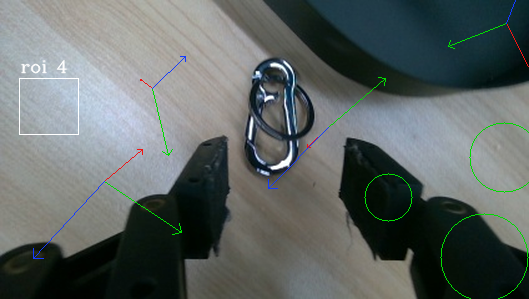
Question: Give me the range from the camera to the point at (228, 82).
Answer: About 12.1 centimetres.

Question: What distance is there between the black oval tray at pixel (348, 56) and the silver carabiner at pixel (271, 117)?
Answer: 4.1 centimetres or so.

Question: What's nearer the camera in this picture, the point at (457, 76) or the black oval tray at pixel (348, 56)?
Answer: The black oval tray at pixel (348, 56), I think.

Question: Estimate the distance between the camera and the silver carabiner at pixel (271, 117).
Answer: 12.3 centimetres, roughly.

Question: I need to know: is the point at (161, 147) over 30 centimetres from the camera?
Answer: No

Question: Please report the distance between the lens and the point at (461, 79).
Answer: 12.5 centimetres from the camera.

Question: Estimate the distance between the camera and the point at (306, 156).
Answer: The point at (306, 156) sits about 12.6 centimetres away.

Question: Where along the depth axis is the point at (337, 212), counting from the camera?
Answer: The camera is 12.9 centimetres from the point at (337, 212).

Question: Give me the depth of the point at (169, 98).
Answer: 11.9 centimetres.

